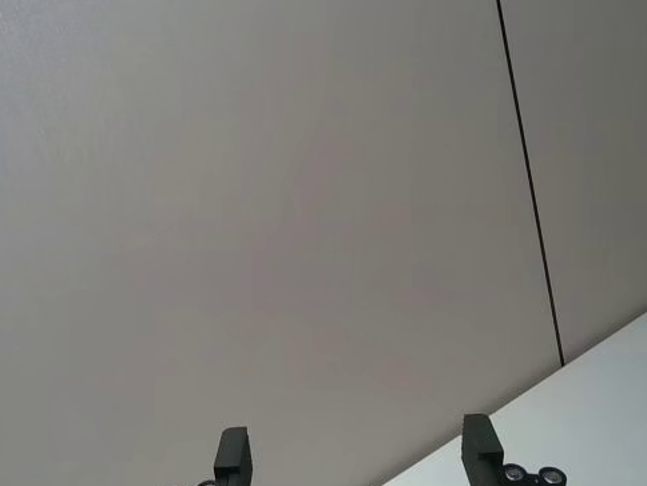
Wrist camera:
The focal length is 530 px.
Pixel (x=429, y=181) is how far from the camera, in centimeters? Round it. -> 42
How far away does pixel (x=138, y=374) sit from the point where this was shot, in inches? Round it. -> 13
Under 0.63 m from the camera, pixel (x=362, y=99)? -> Yes
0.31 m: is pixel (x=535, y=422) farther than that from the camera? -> Yes
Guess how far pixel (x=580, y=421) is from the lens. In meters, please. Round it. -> 0.42
